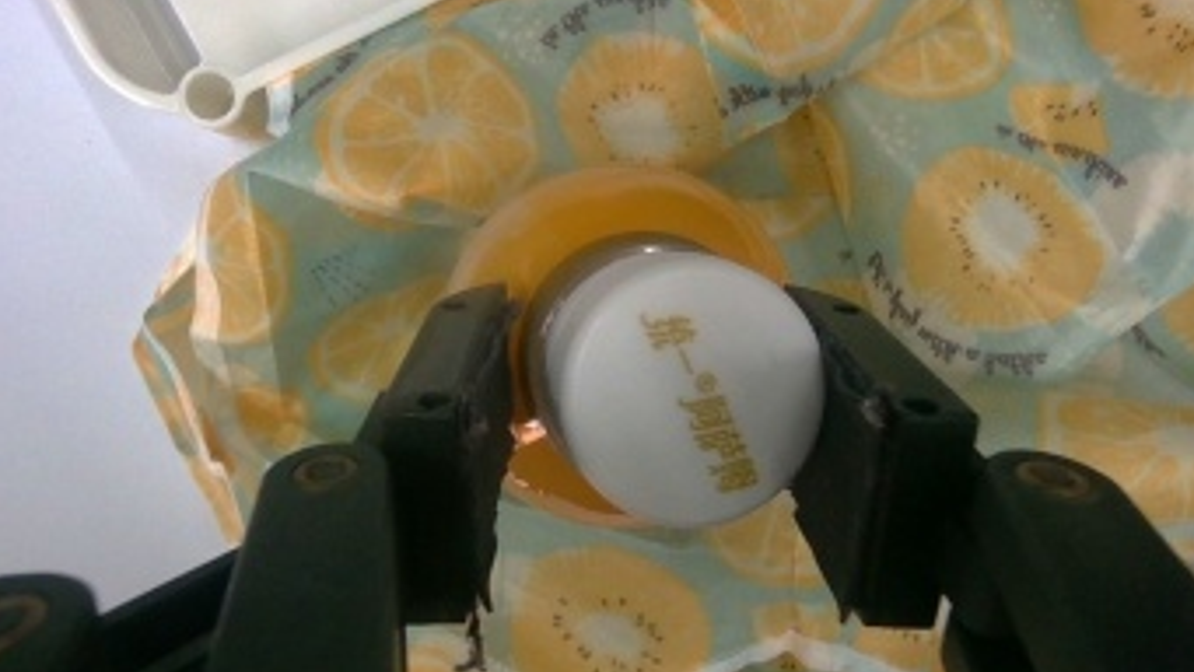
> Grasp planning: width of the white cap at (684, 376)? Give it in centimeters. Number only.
3.2
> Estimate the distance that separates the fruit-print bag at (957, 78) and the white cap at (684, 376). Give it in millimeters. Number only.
157
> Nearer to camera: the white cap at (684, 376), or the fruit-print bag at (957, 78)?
white cap
